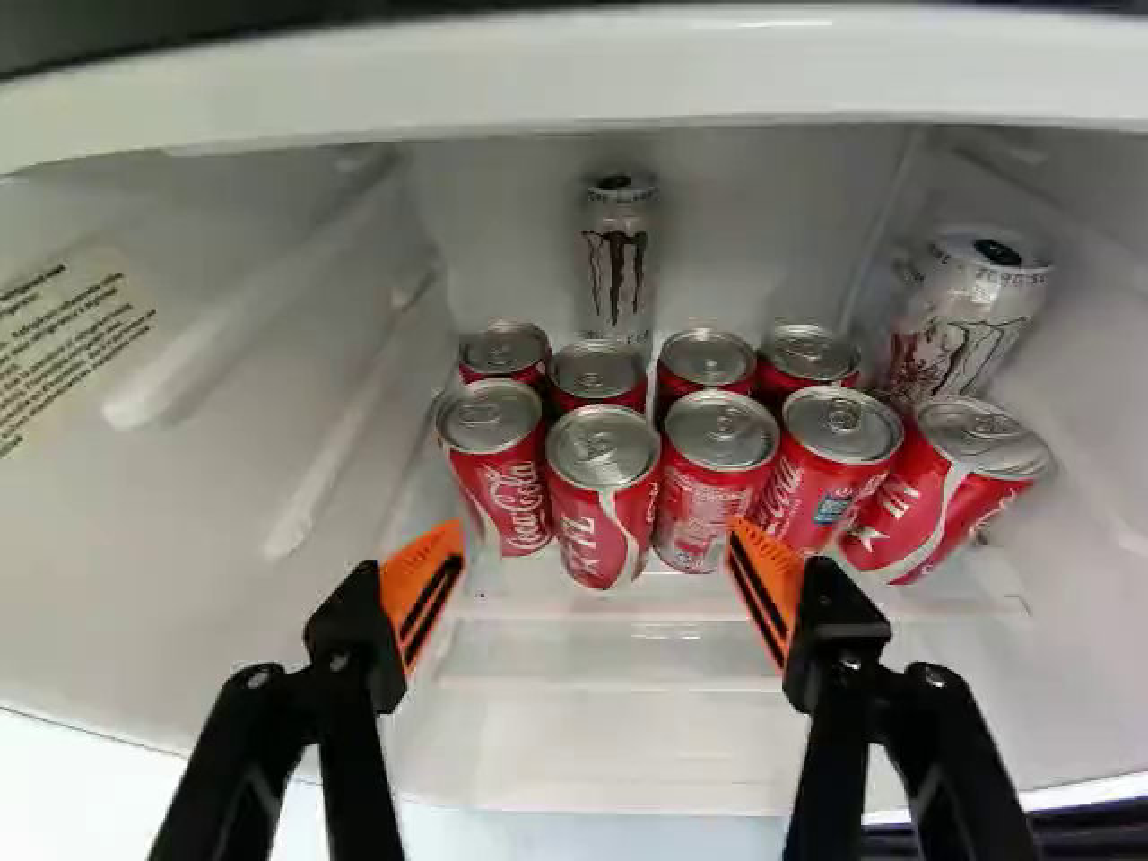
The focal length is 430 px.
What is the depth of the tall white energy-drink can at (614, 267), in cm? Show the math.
Real span ≈ 5.2 cm
Edges: (583, 266), (650, 269)
Span in pixels = √((650 − 583)² + (269 − 266)²) = 67 px
Depth = focal length × real span ÷ span in pixels = 430 × 5.2 ÷ 67 = 33.4 cm
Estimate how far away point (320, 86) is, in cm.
8.5
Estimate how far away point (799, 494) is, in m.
0.21
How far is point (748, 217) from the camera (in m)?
0.35
